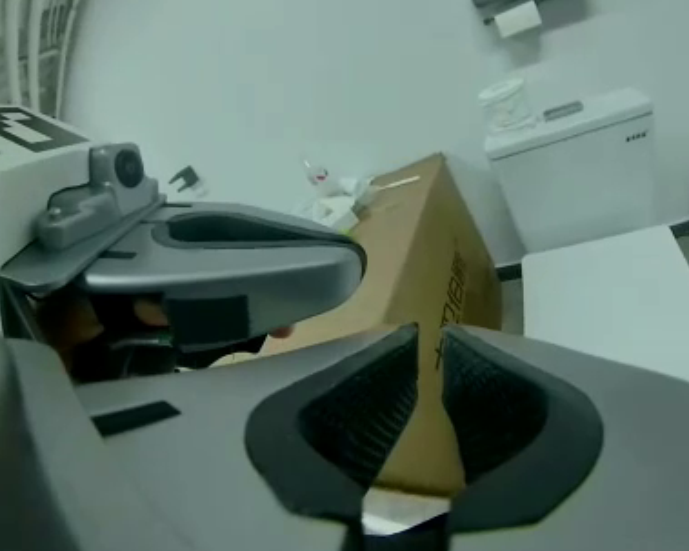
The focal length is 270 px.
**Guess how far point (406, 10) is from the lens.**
It's roughly 48 centimetres from the lens.

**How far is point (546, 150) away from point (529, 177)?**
roughly 7 centimetres

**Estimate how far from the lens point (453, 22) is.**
Looks like 46 centimetres.

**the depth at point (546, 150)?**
Around 39 centimetres.

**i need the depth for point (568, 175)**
Maybe 40 centimetres.

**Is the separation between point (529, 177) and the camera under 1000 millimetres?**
Yes

